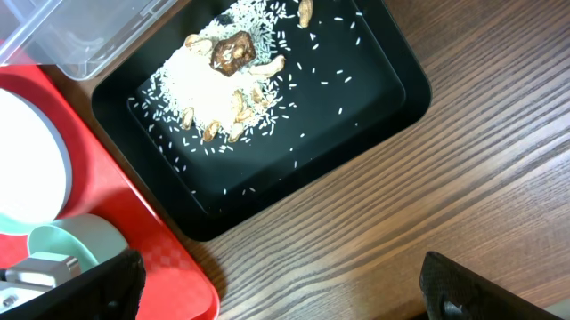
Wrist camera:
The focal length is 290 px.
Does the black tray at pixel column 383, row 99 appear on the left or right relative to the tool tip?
right
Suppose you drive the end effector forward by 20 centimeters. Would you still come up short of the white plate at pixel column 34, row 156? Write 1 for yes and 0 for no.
1
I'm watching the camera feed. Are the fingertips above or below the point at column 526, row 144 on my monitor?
below
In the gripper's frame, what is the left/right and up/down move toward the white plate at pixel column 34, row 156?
left 29.8 centimeters and down 6.7 centimeters
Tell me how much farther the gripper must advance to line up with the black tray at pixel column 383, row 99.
19.7 centimeters
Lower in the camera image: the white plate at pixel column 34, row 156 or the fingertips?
the fingertips
